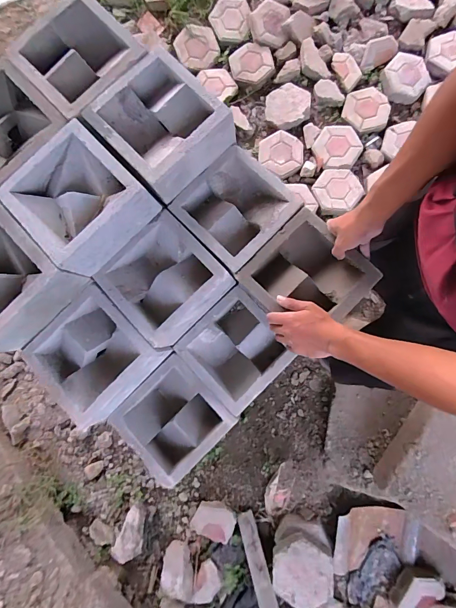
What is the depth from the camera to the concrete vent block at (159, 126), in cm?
64.5
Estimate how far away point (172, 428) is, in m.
0.696
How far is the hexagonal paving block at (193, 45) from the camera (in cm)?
155.2
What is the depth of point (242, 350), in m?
0.706
